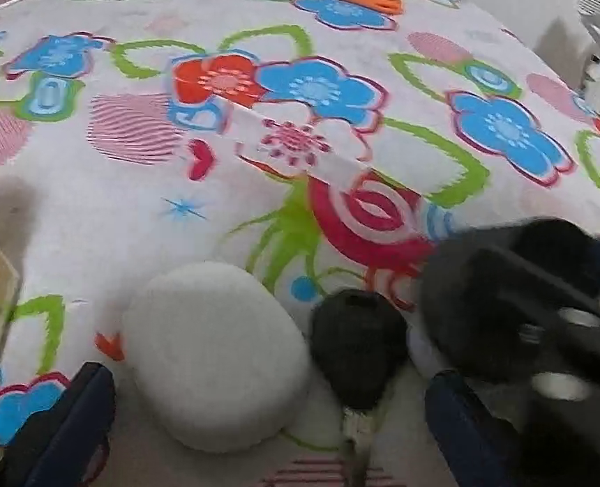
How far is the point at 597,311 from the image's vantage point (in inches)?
3.05

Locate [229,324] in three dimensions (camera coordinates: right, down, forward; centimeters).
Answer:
(-1.8, 2.1, 10.8)

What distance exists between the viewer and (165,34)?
10.08 inches

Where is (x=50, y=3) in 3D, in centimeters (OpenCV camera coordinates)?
(-22.9, -23.0, 30.6)

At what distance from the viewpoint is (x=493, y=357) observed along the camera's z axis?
0.097m

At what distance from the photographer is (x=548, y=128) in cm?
23.4

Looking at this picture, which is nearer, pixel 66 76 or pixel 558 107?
pixel 66 76

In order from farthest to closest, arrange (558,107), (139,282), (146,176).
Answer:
(558,107) > (146,176) > (139,282)

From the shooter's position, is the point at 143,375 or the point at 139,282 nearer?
the point at 143,375

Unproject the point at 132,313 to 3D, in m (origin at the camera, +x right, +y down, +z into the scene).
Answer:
(-0.045, 0.019, 0.109)

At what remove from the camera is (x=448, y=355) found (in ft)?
0.354

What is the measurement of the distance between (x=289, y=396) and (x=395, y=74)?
20.9cm

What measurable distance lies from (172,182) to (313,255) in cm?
6.4

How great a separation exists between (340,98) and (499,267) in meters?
0.146

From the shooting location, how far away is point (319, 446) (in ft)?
0.358

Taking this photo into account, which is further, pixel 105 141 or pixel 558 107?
pixel 558 107

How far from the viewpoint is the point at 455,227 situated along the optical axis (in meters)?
0.166

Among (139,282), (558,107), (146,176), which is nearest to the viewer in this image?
(139,282)

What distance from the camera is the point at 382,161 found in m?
0.187

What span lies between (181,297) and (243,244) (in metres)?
0.042

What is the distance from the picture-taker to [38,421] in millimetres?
75

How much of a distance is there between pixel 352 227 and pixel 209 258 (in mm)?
54

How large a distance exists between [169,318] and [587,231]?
0.192m
